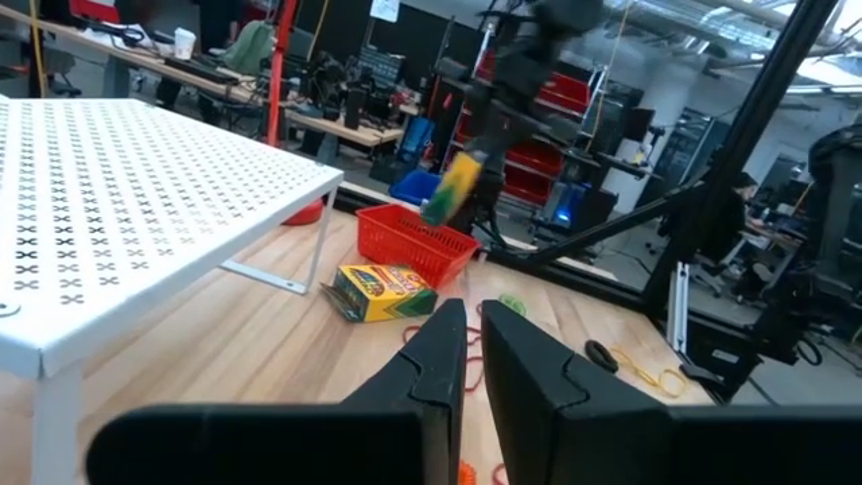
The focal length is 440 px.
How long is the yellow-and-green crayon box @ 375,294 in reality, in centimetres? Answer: 12.2 cm.
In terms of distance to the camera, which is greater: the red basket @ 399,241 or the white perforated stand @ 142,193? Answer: The red basket.
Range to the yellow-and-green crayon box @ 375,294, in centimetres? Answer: 45.7 cm.
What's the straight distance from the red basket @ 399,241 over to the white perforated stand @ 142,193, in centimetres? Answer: 33.8 cm.
